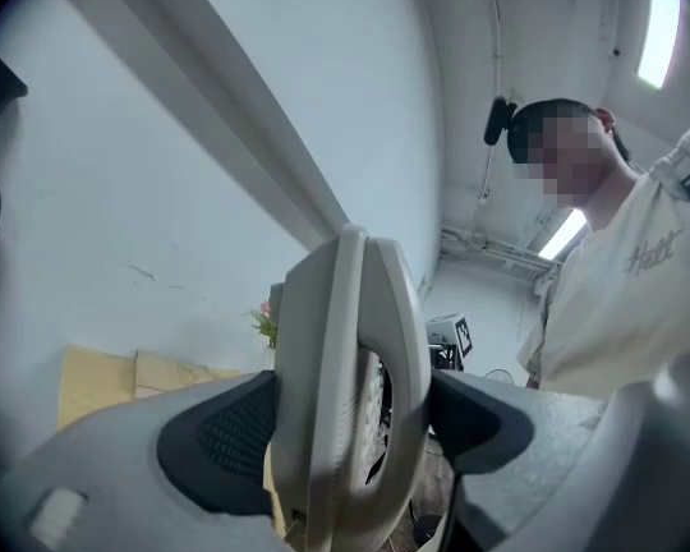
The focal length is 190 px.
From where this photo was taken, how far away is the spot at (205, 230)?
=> Around 0.482 meters.
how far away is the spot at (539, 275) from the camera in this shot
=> It's roughly 2.303 meters from the lens.
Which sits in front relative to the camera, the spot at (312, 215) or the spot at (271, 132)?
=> The spot at (271, 132) sits closer.
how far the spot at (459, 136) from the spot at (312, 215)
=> I'd say 1.726 meters.
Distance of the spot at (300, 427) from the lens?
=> Around 0.069 meters.
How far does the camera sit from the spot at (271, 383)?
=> Roughly 0.078 meters.
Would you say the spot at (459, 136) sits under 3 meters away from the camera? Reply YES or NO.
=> YES.
